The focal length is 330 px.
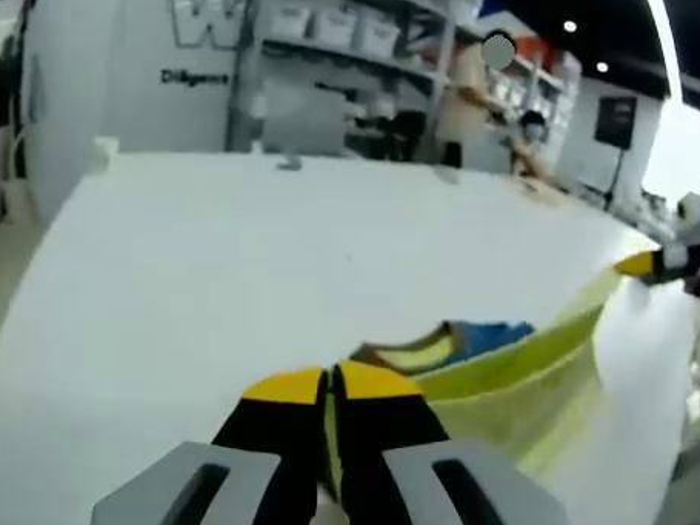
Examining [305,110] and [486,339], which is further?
[305,110]

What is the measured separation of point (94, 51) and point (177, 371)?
2.360m

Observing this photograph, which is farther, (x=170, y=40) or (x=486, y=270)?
(x=170, y=40)

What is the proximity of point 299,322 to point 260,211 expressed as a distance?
11.84 inches

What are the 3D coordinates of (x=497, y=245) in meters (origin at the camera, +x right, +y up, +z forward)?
(0.338, 0.031, 0.697)

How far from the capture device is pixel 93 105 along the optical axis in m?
1.529

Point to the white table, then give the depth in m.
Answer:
[194,251], 0.431 m

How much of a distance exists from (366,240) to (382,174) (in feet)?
1.632

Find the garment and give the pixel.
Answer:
[517,382]

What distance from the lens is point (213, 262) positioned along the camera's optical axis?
0.421 metres

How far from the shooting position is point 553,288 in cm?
56.3

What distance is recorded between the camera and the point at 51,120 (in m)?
1.357

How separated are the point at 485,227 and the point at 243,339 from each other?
674 millimetres

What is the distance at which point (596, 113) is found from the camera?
143.42 inches

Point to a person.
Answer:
(474, 97)

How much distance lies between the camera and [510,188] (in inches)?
52.47

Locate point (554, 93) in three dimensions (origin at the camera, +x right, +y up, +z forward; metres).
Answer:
(2.931, 2.211, 3.459)

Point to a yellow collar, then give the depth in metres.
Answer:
(416, 356), 0.348 metres

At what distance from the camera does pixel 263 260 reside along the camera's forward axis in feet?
1.490

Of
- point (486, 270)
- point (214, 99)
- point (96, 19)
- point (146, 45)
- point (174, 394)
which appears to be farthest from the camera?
point (214, 99)

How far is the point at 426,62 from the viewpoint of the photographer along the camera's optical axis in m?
2.381
